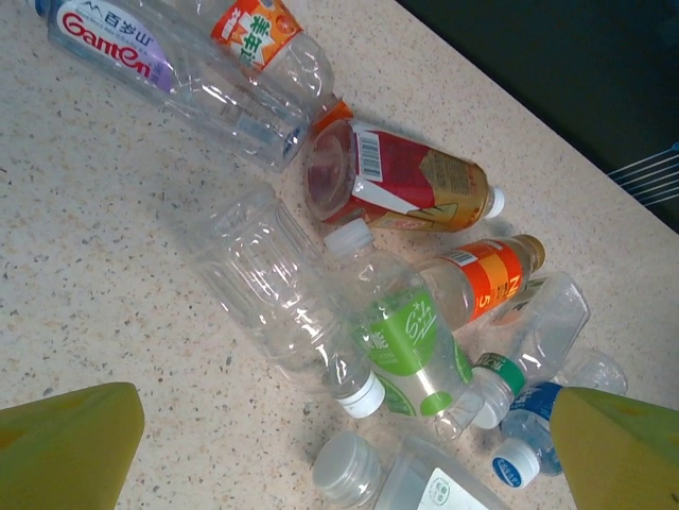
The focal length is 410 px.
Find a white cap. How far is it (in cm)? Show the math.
Location: (515, 461)
Opposite edges: (500, 478), (530, 448)
Size in the image = √((530 − 500)² + (478 − 448)²) = 42 px
Actual size ≈ 3.4 cm
Depth = focal length × actual size / size in the image = 410 × 3.4 / 42 = 33.2 cm
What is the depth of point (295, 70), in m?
0.288
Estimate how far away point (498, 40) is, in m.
0.466
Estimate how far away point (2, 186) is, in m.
0.222
